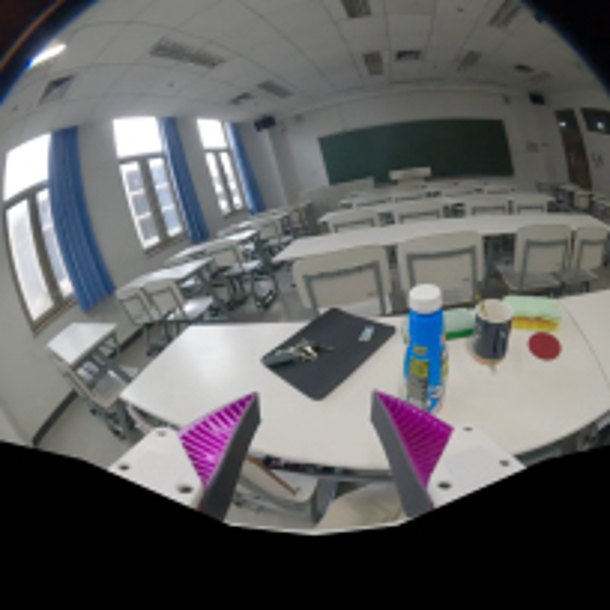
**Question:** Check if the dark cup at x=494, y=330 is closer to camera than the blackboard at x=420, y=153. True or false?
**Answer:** true

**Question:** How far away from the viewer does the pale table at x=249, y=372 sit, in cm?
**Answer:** Roughly 58.6 centimetres from the viewpoint.

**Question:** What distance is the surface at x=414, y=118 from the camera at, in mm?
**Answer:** Close to 4148 millimetres.

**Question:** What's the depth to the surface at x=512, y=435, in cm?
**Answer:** The surface at x=512, y=435 sits about 25.3 centimetres away.

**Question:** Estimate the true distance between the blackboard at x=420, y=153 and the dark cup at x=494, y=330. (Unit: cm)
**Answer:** About 563.9 centimetres apart.

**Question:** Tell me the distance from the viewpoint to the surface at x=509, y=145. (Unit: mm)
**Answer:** Somewhere near 3621 millimetres.

